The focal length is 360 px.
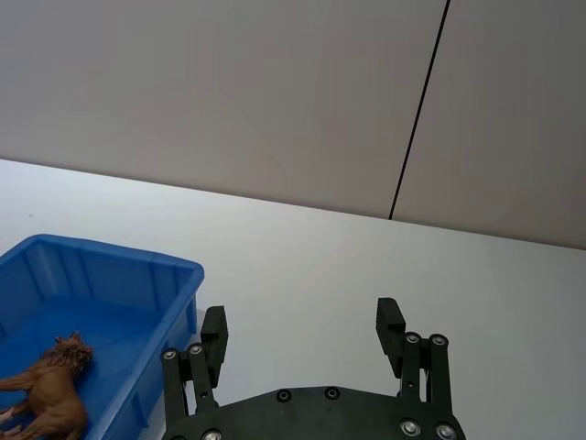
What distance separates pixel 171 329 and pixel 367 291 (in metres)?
0.239

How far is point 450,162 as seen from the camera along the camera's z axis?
510mm

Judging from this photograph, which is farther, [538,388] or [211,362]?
[538,388]

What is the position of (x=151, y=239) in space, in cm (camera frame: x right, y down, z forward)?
(-18.4, 2.5, 47.3)

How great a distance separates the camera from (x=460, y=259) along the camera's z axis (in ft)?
1.618

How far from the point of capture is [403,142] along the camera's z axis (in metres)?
0.506

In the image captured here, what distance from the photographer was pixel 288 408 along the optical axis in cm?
10.9

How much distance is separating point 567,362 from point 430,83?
1.148ft

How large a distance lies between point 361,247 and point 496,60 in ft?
0.934

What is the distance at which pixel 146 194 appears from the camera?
0.561 metres

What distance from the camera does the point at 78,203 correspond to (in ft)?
1.724

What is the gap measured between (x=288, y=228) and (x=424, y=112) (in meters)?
0.243

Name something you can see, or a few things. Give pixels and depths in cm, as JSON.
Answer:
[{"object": "box", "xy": [138, 267], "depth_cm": 34.0}, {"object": "brown doll", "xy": [50, 387], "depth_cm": 26.2}]

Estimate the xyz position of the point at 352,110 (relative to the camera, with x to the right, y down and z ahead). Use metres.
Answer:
(0.084, -0.151, 0.494)

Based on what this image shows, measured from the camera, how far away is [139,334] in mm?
345

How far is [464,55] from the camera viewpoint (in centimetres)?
43.7

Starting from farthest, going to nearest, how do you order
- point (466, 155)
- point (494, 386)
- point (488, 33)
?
point (466, 155), point (488, 33), point (494, 386)

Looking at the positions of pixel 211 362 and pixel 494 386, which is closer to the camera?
pixel 211 362
